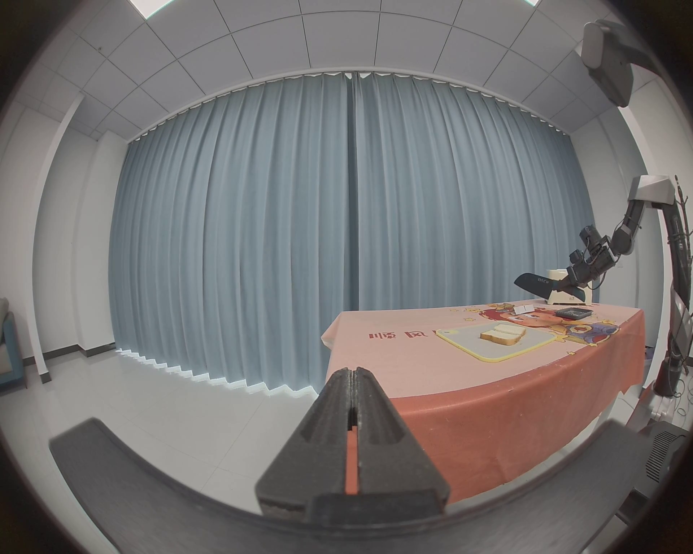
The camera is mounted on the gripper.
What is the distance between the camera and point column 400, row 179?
1.26 meters.
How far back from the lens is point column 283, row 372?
1.35 meters.
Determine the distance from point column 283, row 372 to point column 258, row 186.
1.46 meters.
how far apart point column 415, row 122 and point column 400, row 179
0.62 meters.
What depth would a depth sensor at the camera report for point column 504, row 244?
1.24 meters.
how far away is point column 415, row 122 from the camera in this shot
1.26 meters.
